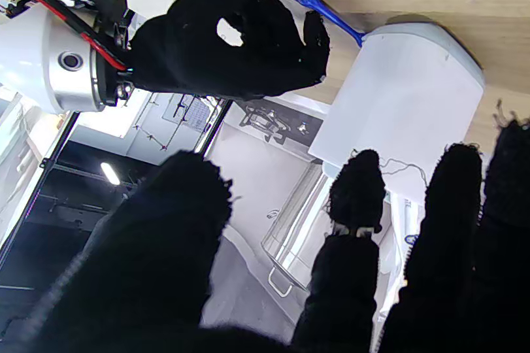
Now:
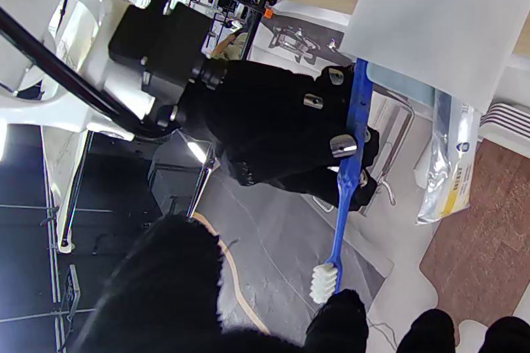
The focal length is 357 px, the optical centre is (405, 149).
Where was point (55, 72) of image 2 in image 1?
moved
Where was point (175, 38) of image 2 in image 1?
moved
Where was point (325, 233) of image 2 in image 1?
[277, 321]
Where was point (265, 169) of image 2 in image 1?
moved
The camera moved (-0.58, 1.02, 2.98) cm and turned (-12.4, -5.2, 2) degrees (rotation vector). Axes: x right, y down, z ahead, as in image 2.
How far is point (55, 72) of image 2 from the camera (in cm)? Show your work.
Same point in image 1: it moved, so can't triangulate
Depth ~ 16.9 cm
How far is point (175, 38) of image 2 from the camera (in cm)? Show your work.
Same point in image 1: it moved, so can't triangulate
Depth ~ 17.3 cm
